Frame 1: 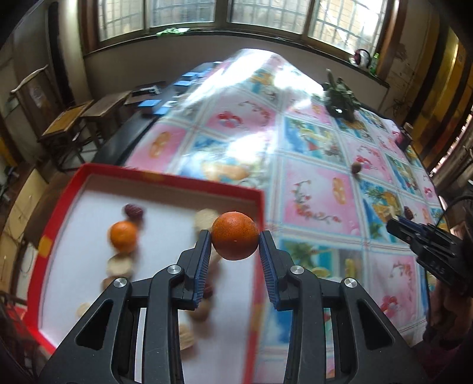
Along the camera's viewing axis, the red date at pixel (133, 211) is 7 inches out.
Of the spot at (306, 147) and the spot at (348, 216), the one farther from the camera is the spot at (306, 147).
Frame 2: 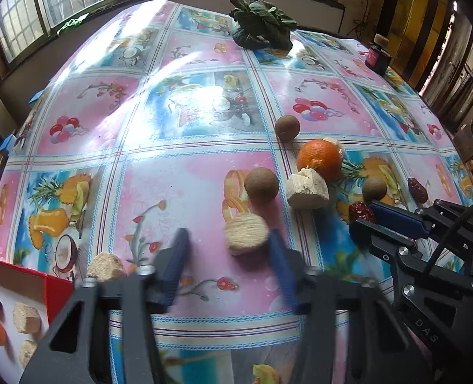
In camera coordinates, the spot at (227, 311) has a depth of 4 inches.
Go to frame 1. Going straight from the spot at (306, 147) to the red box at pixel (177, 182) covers 9 inches.
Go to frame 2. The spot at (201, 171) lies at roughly 6 inches from the camera.
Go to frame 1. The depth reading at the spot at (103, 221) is 7 inches.
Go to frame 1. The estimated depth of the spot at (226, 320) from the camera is 6 inches.
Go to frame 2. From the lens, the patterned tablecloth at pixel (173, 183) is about 6 inches away.
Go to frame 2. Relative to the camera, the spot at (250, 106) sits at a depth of 7 inches.
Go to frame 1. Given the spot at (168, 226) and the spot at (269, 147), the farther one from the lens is the spot at (269, 147).
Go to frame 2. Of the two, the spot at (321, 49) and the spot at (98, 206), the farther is the spot at (321, 49).
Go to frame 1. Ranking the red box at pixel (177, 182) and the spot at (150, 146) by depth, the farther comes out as the spot at (150, 146).
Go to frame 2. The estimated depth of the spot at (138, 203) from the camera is 5 inches.
